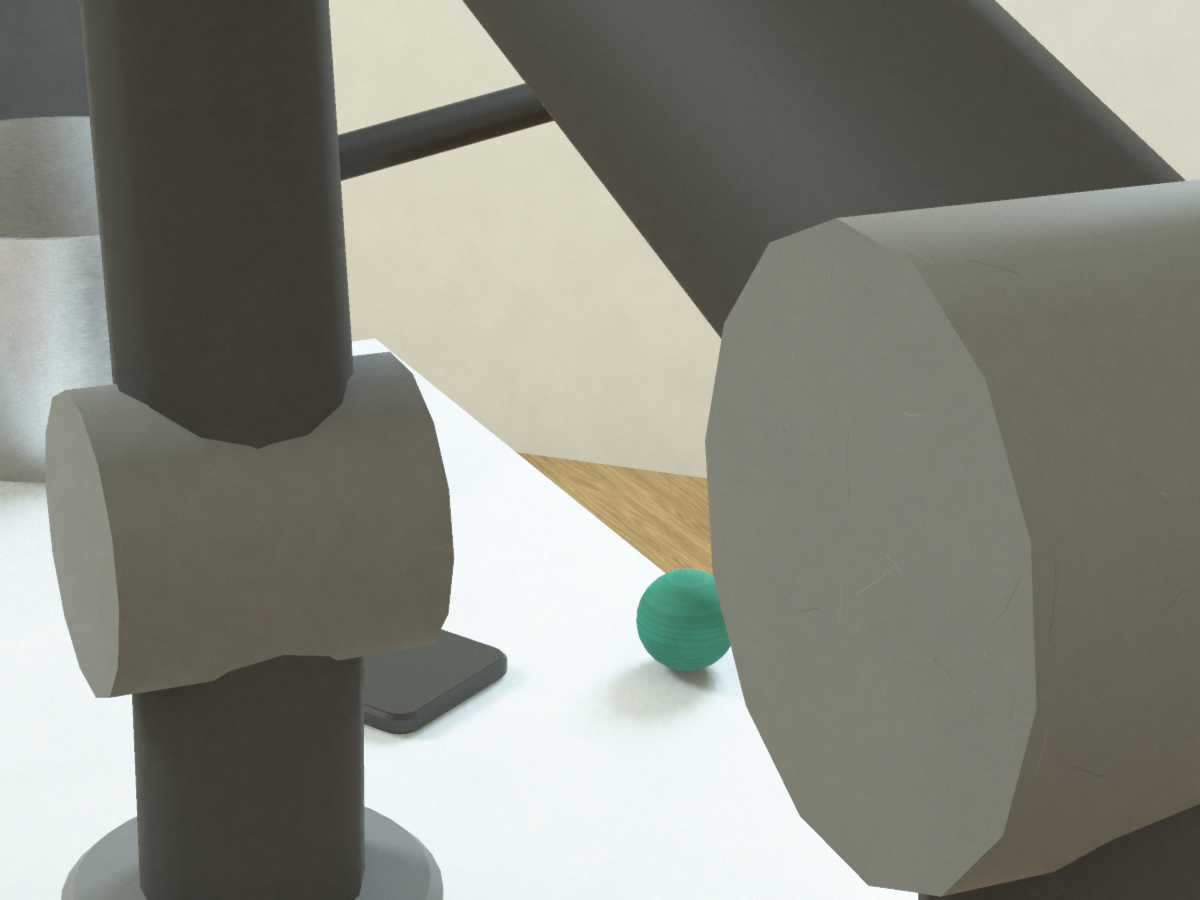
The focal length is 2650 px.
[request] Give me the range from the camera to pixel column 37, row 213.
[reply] Approximately 133.5 cm
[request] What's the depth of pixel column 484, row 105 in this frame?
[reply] Approximately 129.9 cm
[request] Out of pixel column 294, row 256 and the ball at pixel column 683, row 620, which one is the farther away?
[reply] The ball at pixel column 683, row 620
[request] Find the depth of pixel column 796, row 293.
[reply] Approximately 35.4 cm
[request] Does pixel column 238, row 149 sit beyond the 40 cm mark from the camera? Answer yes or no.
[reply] Yes
